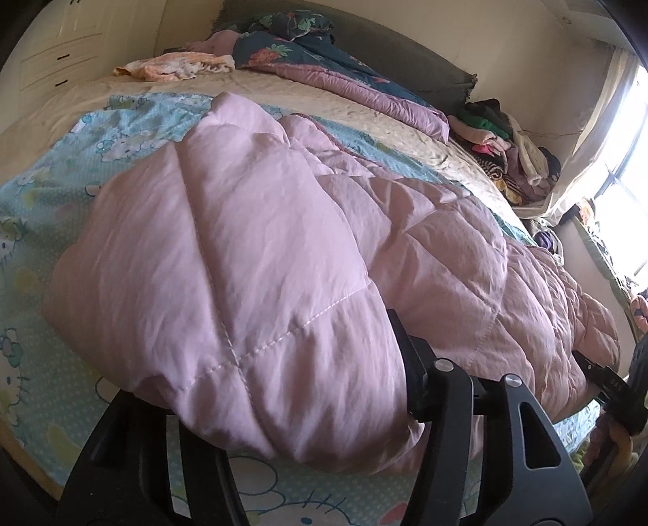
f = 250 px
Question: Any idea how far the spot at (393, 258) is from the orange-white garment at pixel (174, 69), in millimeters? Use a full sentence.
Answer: The distance of the spot at (393, 258) from the orange-white garment at pixel (174, 69) is about 960 mm.

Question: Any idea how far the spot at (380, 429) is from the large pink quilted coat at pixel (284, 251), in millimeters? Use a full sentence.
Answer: The distance of the spot at (380, 429) from the large pink quilted coat at pixel (284, 251) is about 60 mm.

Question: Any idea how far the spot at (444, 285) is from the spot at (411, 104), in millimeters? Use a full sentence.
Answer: The distance of the spot at (444, 285) from the spot at (411, 104) is about 1303 mm.

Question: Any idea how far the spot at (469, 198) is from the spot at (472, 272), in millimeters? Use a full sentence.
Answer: The distance of the spot at (469, 198) from the spot at (472, 272) is about 122 mm.

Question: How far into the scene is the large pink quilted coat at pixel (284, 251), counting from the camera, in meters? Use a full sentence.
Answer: From the viewpoint of this photo, the large pink quilted coat at pixel (284, 251) is 0.068 m away.

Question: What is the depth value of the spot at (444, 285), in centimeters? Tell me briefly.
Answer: The depth of the spot at (444, 285) is 11.7 cm.

